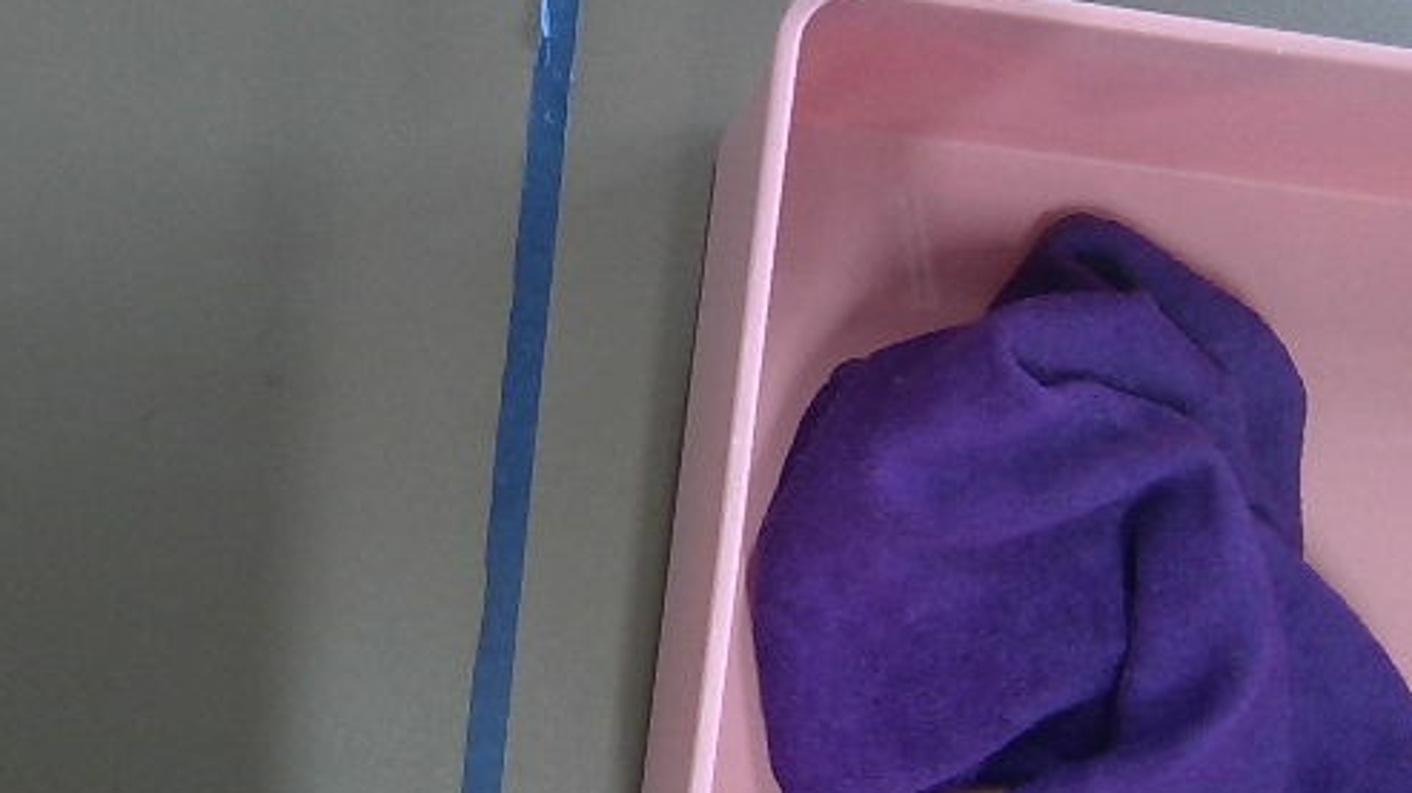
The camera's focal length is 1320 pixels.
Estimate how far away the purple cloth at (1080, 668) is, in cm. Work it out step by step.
Physical size ≈ 14.5 cm
Edge pixels: (776, 781), (1321, 579)
Apparent size = √((1321 - 776)² + (781 - 579)²) = 581 px
Distance from the camera = focal length × physical size / apparent size = 1320 × 14.5 / 581 = 32.9 cm
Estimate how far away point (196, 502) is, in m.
0.332
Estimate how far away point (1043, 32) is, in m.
0.251
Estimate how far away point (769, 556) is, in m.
0.325
